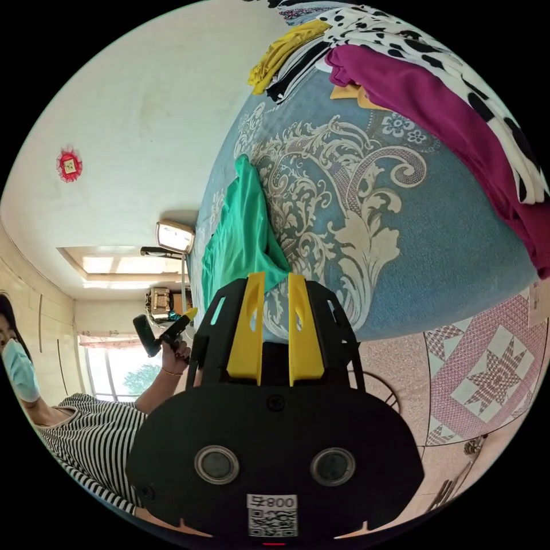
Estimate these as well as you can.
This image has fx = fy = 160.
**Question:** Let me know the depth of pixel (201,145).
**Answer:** 29.3 in

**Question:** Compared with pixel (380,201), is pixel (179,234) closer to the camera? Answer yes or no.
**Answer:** no

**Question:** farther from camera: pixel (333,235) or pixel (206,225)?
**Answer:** pixel (206,225)

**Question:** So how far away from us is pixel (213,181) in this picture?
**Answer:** 34.2 in

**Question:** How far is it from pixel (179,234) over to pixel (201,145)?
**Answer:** 36.1 in

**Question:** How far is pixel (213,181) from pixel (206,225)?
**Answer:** 11.6 in

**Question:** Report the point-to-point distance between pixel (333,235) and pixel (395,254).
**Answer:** 3.3 in

